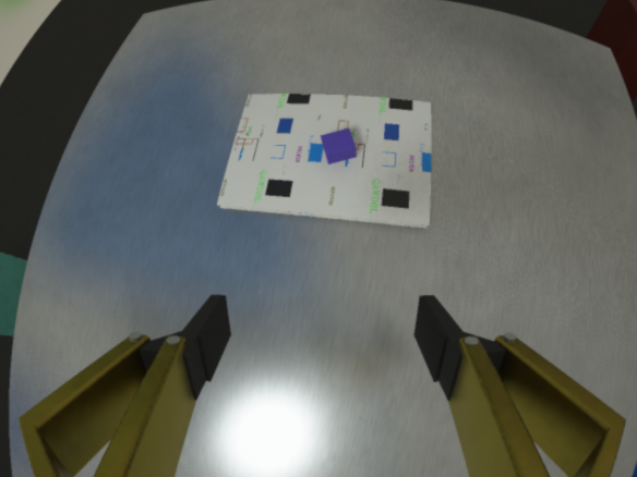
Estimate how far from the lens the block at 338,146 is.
Approx. 13.1 inches.
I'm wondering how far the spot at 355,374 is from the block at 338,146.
Approx. 9.1 inches.
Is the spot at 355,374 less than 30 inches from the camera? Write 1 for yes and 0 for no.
1
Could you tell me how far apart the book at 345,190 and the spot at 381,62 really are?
Approx. 7.9 inches.
